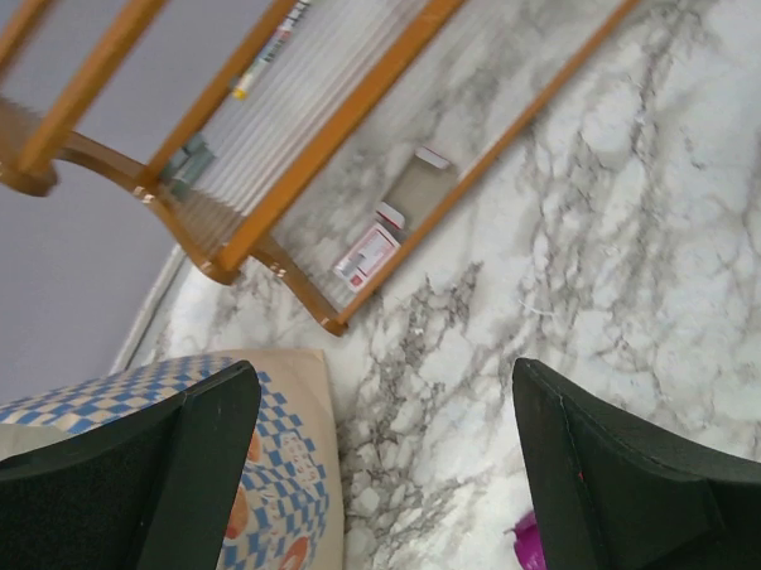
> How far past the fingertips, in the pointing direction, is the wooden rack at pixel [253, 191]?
roughly 242mm
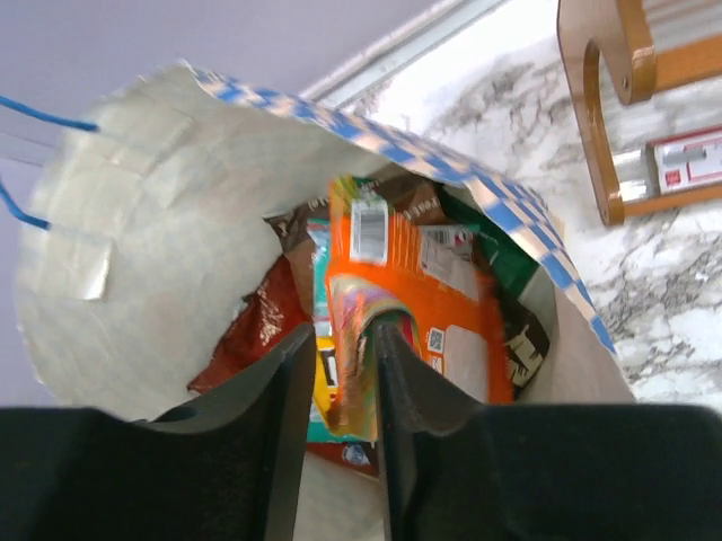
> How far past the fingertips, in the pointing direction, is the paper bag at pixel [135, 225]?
roughly 141mm
